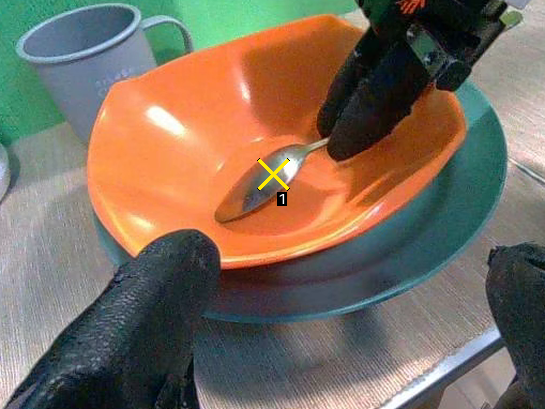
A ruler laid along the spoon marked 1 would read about 0.069 m.
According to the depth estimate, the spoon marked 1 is 0.250 m from the camera.
